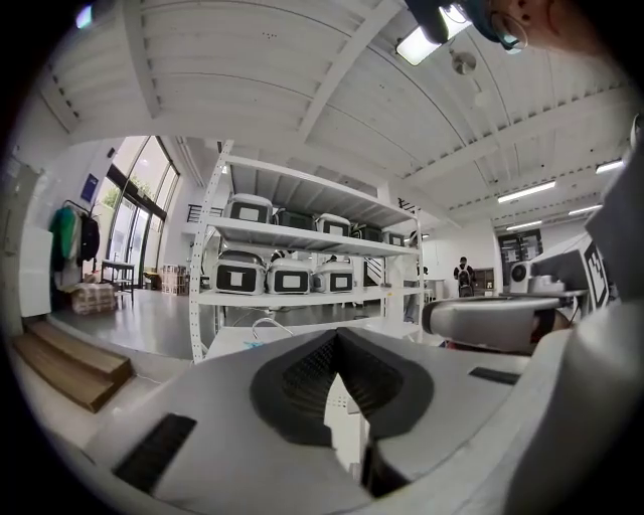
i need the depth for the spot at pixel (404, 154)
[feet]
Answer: 6.1
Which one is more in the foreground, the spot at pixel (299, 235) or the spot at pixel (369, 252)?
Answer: spot at pixel (299, 235)
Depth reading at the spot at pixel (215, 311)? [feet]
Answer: 3.2
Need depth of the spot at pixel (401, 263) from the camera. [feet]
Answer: 6.2
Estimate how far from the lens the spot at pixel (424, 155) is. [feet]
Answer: 5.9
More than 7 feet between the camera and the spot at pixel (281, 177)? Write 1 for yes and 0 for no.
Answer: 0
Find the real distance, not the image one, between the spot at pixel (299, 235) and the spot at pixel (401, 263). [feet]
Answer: 5.0
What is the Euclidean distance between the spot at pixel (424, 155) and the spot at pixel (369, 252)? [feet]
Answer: 5.9
